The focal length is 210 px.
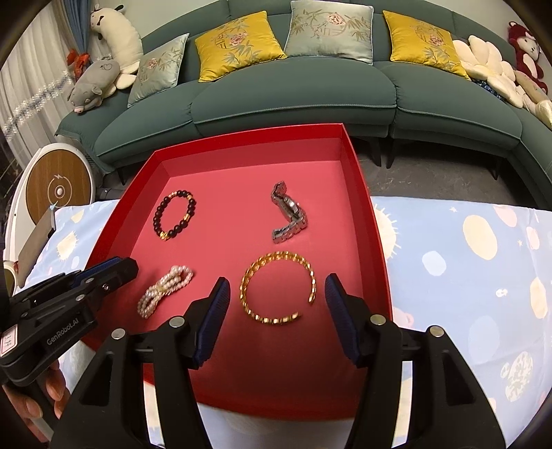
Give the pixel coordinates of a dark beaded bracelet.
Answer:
[157,216]

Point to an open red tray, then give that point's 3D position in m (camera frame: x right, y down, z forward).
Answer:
(235, 165), at (-0.051, -0.072, 0.253)

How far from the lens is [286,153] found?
0.770 feet

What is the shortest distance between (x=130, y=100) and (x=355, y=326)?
1472 millimetres

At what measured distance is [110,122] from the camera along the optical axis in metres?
0.85

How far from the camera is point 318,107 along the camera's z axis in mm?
568

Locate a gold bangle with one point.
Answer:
(280,255)

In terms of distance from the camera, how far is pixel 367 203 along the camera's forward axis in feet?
0.43

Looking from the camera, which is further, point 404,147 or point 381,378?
point 404,147

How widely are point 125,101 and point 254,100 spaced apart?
1016 mm

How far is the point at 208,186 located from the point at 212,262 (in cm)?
10.5

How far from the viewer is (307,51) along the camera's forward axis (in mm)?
727

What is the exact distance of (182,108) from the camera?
0.65m

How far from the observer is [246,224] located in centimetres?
19.8

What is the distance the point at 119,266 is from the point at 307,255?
15.0 centimetres

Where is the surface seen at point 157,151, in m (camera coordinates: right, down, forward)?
(-0.156, -0.096, 0.235)

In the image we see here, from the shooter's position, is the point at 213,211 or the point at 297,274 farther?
the point at 213,211

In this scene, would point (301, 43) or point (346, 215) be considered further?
point (301, 43)

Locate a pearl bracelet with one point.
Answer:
[165, 290]

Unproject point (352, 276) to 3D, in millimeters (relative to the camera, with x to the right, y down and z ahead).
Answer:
(57, 39, 148)

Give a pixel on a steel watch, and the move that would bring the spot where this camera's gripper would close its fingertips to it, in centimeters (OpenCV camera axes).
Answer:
[288,214], offset (1.0, -4.5, 5.6)

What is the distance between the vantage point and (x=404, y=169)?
0.76 meters
